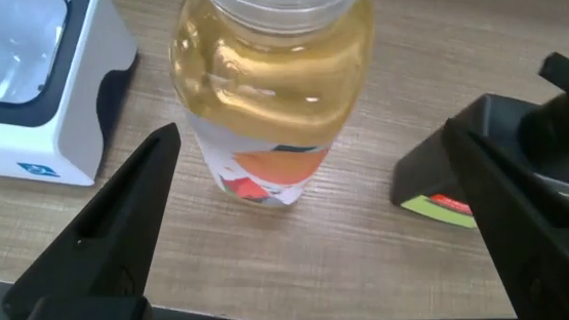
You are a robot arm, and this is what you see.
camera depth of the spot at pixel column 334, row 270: 9.3 inches
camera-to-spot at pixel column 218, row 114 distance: 4.1 inches
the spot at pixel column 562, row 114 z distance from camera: 5.0 inches
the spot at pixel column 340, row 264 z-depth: 9.4 inches
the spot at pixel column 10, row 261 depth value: 8.1 inches
